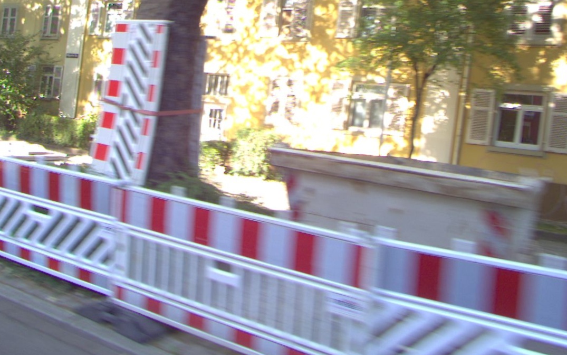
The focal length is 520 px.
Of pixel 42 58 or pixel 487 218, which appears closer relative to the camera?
pixel 487 218

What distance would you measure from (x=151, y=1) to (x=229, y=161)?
11.1 metres

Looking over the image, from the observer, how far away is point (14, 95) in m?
21.7

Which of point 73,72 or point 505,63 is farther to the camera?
point 73,72

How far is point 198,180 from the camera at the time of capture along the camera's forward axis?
20.0 ft

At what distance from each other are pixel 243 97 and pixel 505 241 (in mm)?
16357

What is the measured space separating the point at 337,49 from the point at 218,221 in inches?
495

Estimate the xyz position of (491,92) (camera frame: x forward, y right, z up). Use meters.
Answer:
(15.35, 5.97, 2.37)

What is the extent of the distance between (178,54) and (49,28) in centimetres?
2189

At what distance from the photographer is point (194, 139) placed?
716 cm

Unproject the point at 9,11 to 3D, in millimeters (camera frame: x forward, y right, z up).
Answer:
(26341, -14602, 8458)

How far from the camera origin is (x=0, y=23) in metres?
26.7

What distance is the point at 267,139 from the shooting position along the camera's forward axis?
16017 millimetres

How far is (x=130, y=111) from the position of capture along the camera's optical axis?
6.24 metres

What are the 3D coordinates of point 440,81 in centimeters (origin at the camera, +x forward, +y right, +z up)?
(1605, 474, 282)

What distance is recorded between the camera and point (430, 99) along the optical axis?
53.1 ft

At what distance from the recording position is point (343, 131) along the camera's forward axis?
17.4 meters

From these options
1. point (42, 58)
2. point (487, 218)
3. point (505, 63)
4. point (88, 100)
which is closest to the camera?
point (487, 218)

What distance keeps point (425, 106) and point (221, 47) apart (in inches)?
317

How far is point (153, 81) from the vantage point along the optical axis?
610cm

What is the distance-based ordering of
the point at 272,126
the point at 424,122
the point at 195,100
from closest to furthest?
the point at 195,100, the point at 424,122, the point at 272,126

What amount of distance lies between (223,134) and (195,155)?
1241 centimetres

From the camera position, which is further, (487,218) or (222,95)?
(222,95)
